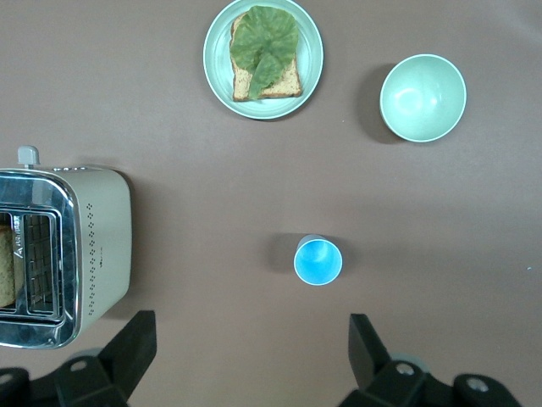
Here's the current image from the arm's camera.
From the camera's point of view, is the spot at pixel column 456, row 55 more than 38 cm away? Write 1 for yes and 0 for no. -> 1
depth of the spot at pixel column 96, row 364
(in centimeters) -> 10.9 cm
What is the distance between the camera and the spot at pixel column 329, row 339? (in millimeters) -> 633 mm
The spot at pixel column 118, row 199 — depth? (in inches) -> 21.7 in
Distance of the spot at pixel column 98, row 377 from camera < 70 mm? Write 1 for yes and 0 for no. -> 0
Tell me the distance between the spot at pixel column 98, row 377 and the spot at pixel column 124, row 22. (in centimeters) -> 62.1 cm
